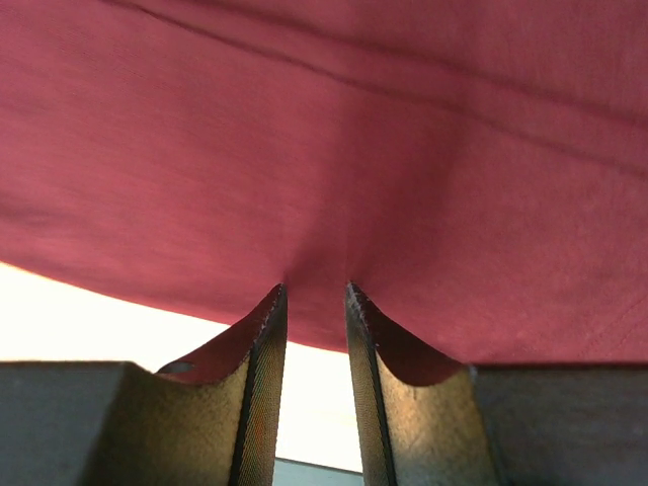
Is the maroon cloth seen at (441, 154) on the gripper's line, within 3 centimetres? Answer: No
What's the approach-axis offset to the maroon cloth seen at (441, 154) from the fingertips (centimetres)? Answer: 0.9 centimetres
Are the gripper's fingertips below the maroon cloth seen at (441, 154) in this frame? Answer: Yes
